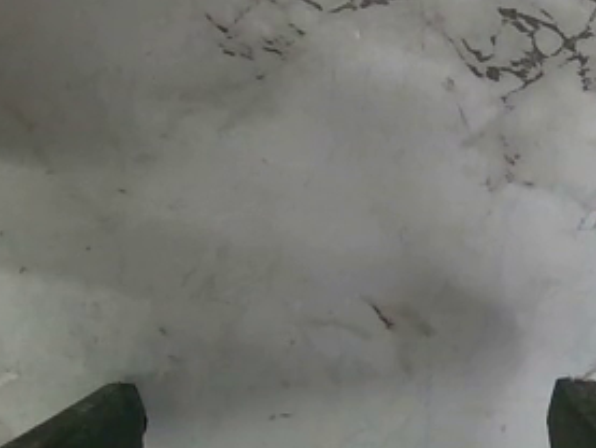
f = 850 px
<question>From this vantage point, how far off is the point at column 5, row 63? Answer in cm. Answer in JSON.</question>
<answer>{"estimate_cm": 13.2}</answer>
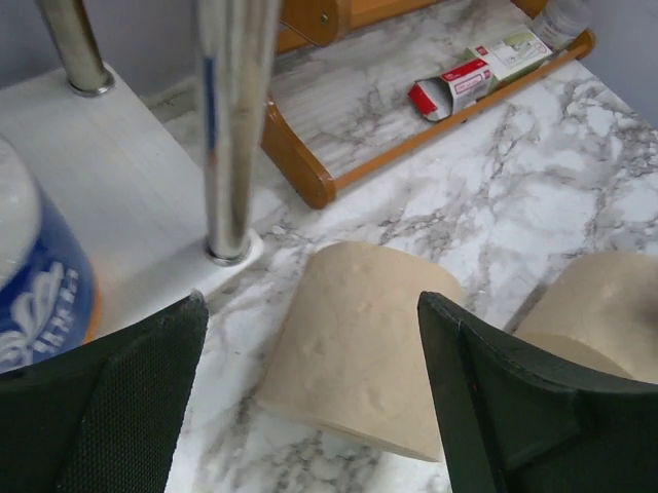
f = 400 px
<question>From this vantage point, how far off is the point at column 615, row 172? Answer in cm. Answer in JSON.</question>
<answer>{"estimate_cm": 48.7}</answer>
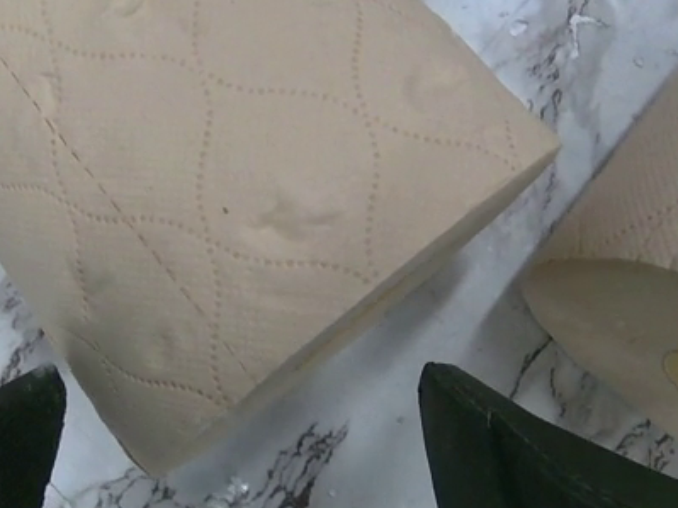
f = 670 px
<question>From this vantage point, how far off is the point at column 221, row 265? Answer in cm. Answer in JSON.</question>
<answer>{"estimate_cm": 11.0}</answer>
